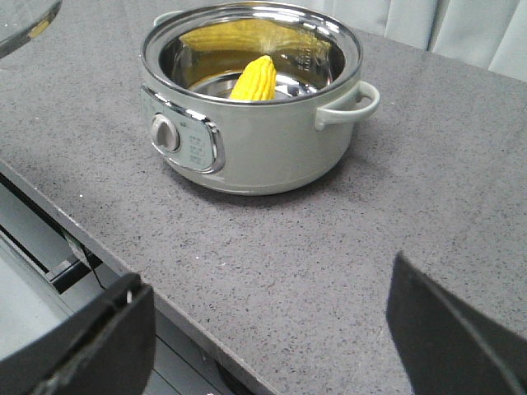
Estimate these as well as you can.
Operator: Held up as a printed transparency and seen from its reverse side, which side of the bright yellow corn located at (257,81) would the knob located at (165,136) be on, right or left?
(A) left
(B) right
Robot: B
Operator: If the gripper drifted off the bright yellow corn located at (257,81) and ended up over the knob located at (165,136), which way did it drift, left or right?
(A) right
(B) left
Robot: B
